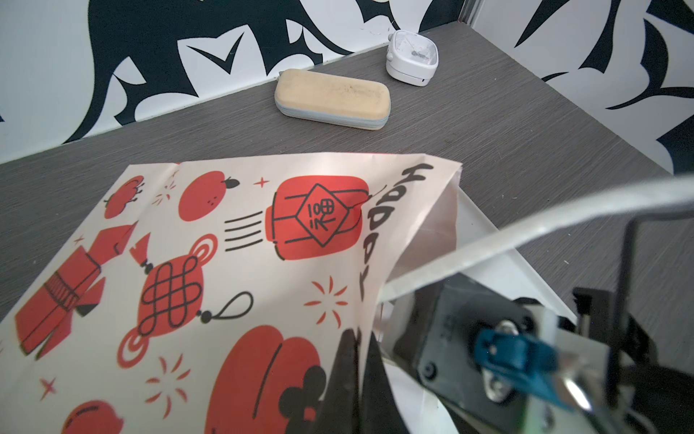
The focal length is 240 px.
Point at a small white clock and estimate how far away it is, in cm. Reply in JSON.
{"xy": [413, 53], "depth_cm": 43.7}
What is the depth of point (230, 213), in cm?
17.5
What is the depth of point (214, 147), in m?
0.350
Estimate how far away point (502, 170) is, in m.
0.377
